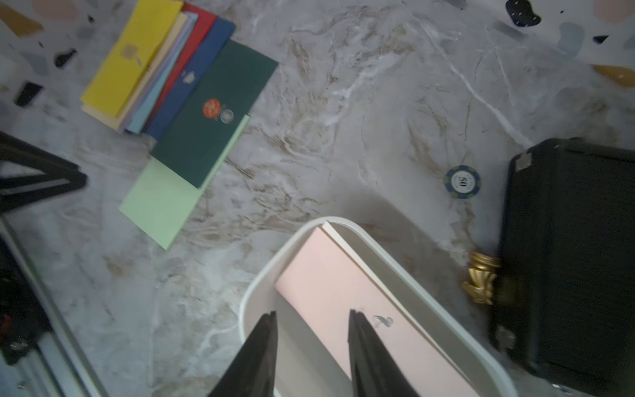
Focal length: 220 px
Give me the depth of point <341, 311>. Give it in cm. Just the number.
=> 22.2
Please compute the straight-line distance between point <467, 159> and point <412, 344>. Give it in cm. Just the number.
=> 21.5
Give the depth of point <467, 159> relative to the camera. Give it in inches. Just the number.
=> 11.1
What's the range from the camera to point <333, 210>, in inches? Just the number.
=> 11.7
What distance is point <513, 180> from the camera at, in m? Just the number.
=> 0.253
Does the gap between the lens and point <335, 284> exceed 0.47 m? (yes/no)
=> No.
